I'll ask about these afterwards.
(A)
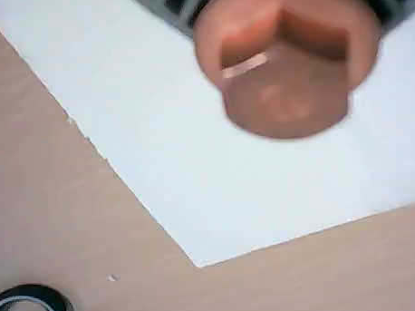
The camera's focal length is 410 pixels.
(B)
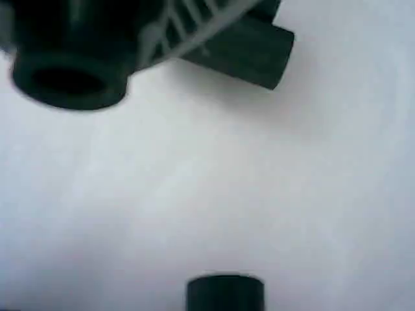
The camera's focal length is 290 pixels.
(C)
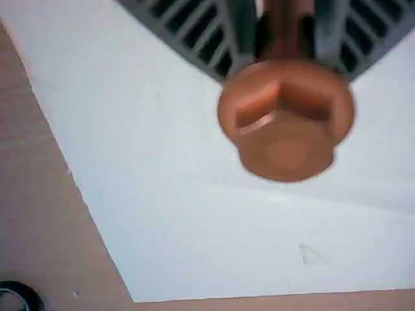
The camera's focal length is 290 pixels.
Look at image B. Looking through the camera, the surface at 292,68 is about 17 cm away.
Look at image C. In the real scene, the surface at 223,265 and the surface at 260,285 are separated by 4 cm, point to point.
